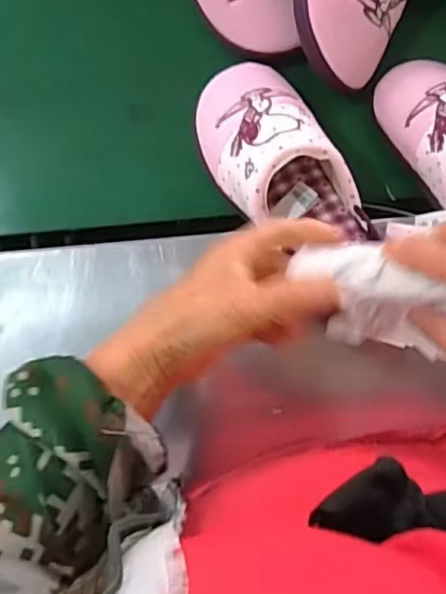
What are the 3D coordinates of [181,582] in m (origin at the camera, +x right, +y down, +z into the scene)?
(-0.011, 0.085, 0.191)

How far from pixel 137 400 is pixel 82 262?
201 mm

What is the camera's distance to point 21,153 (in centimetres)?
56.6

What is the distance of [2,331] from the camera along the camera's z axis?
19.74 inches

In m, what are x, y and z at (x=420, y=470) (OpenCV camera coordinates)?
(0.104, 0.090, 0.309)

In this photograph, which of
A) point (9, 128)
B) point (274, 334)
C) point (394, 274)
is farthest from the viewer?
point (9, 128)

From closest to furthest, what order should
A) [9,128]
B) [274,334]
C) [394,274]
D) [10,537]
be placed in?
[10,537] < [394,274] < [274,334] < [9,128]

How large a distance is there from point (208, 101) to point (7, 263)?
0.210 metres

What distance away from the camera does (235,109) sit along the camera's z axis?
1.517ft

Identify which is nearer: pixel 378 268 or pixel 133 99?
pixel 378 268

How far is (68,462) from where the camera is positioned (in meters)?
0.301

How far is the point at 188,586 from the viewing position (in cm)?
19.0

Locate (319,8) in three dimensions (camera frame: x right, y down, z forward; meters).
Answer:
(0.075, -0.227, 0.440)

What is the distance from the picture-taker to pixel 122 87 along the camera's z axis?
1.884 ft

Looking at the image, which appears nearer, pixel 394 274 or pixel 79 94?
pixel 394 274

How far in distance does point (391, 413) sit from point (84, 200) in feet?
1.130

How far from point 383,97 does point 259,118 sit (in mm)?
121

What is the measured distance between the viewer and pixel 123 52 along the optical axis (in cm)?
56.9

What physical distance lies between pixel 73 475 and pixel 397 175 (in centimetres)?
36.7

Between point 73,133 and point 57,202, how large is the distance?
6.8cm

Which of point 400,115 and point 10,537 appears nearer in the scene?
point 10,537

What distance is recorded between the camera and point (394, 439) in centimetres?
35.5

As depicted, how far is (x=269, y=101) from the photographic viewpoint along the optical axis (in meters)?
0.451
